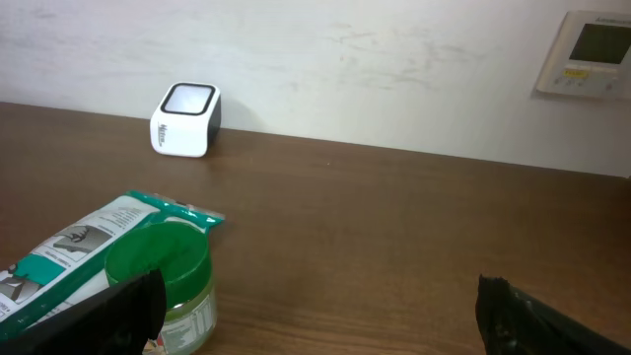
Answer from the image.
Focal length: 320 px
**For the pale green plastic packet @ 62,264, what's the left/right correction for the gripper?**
22.2 centimeters to the left.

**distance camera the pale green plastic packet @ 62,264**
28.0 centimeters.

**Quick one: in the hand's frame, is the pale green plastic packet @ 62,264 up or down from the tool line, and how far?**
11.6 centimeters down.

